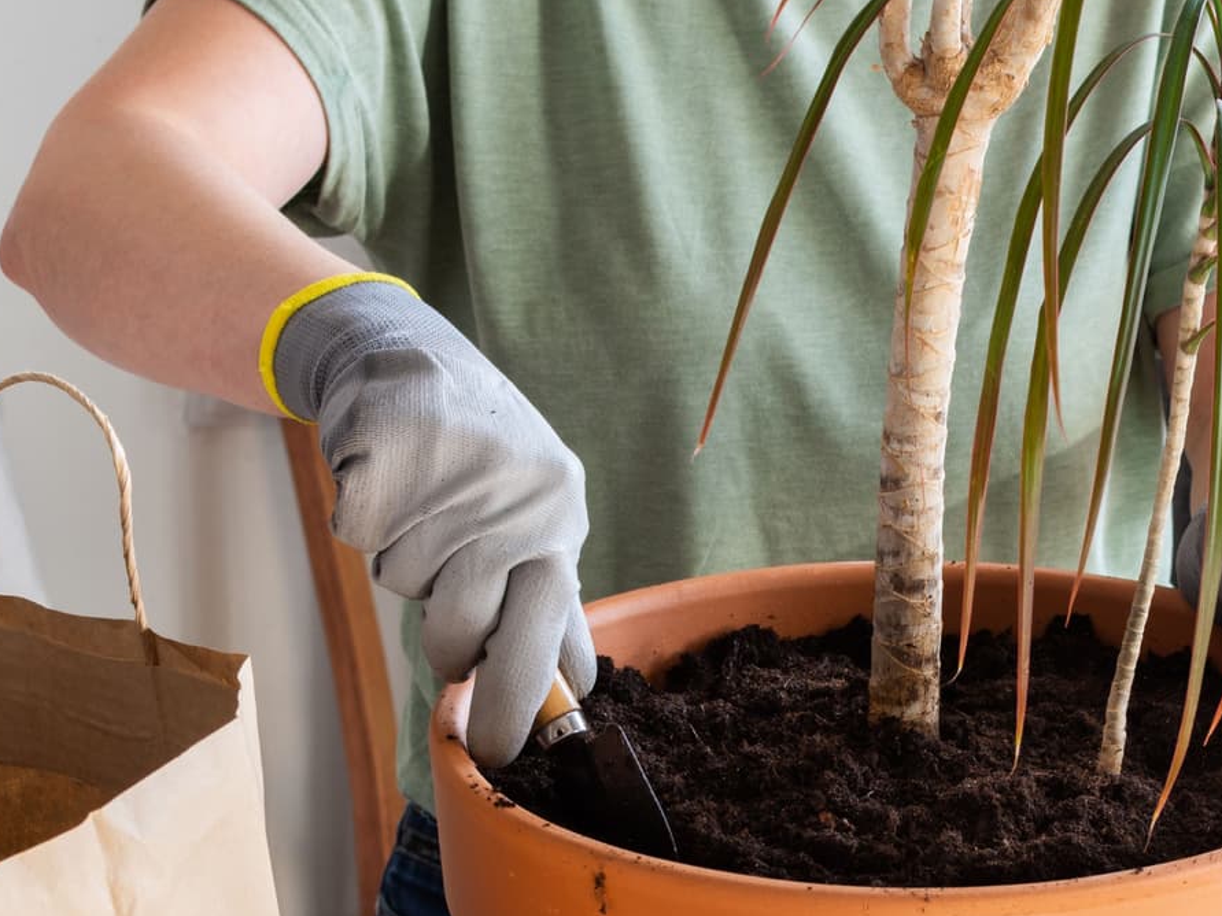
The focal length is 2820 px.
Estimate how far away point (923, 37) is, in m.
0.967
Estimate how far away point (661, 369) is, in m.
1.439
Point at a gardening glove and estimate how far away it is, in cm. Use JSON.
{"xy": [445, 491], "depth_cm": 103.0}
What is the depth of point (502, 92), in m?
1.387
